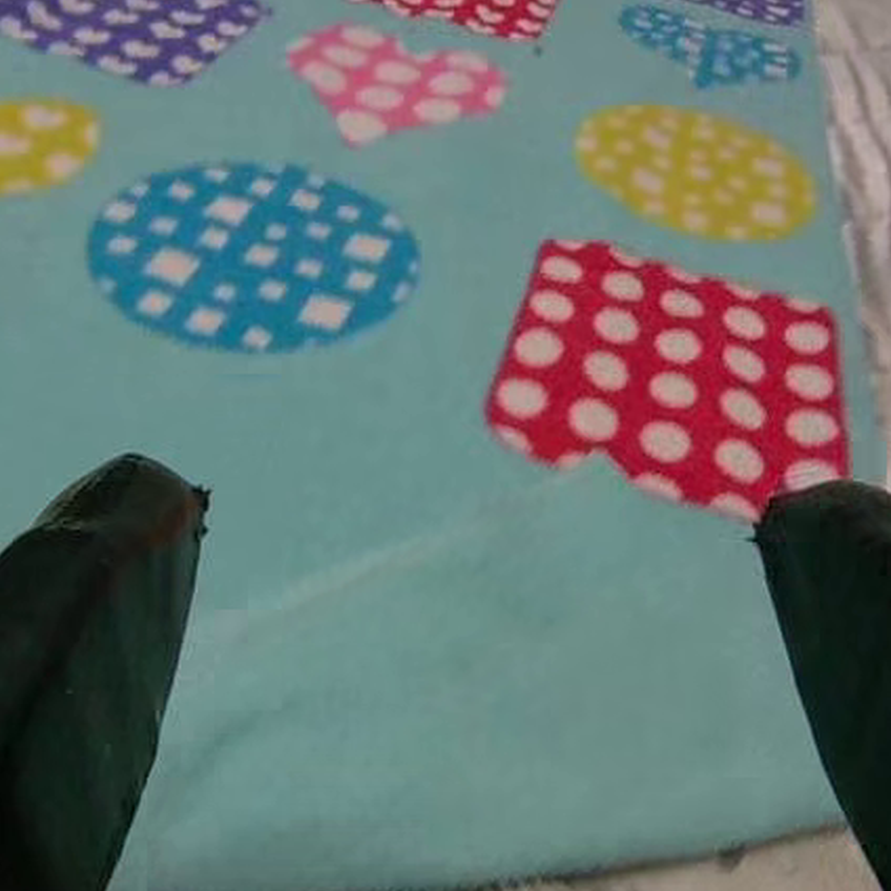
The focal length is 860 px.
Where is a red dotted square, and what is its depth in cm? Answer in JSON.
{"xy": [694, 379], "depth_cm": 33.8}
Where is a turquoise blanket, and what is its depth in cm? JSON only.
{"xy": [450, 265], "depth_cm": 36.4}
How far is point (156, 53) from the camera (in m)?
0.452
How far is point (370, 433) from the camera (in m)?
0.293
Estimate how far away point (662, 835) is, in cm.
20.8
